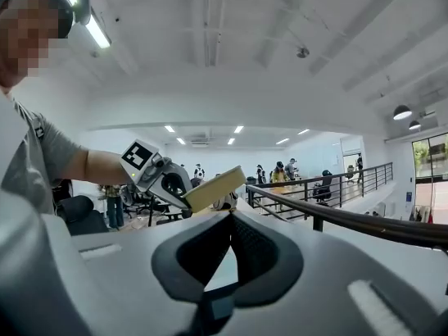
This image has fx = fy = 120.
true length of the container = 14.5 cm
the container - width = 4.9 cm
